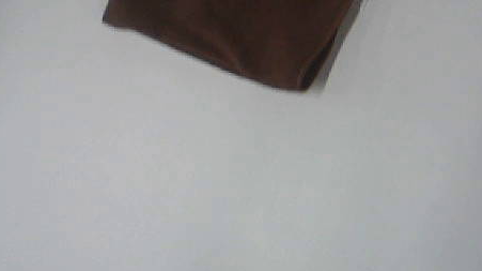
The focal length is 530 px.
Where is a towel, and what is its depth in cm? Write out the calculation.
Location: (237, 12)
Opposite edges: (107, 24), (353, 24)
Size in the image = 353 - 107 = 246 px
True size ~ 18.1 cm
Distance = focal length * true size / size in the image = 530 * 18.1 / 246 = 39.0 cm
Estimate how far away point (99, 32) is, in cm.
40.0
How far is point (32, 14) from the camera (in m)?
0.413
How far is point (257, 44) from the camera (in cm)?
37.1
